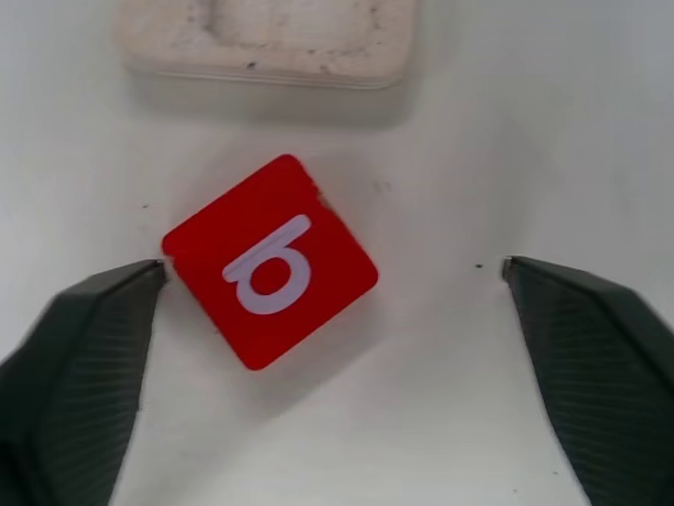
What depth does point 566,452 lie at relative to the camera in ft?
0.270

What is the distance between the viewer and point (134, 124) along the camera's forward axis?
0.103 metres

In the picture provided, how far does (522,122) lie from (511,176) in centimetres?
1.3

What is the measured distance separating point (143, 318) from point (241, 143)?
42 mm

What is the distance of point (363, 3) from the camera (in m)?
0.101

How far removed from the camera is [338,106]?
106mm

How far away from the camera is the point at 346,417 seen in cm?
10.5

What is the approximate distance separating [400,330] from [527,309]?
0.026 meters

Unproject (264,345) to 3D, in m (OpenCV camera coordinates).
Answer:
(-0.014, 0.017, 0.095)

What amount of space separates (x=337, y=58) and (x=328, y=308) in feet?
0.162

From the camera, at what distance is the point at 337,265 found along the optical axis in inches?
3.81

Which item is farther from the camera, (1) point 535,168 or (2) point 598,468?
(1) point 535,168

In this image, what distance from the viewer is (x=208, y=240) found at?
94 millimetres

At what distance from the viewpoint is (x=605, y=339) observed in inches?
2.86

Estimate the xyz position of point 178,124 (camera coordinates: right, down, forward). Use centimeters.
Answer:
(-3.3, -2.7, 10.3)

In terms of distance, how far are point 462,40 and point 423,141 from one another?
0.077 ft

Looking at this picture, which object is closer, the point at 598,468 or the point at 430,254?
the point at 598,468

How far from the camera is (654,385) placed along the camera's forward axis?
0.211 ft

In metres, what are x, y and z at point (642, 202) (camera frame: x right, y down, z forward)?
(0.069, -0.011, 0.115)

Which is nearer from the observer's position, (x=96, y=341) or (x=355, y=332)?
(x=96, y=341)
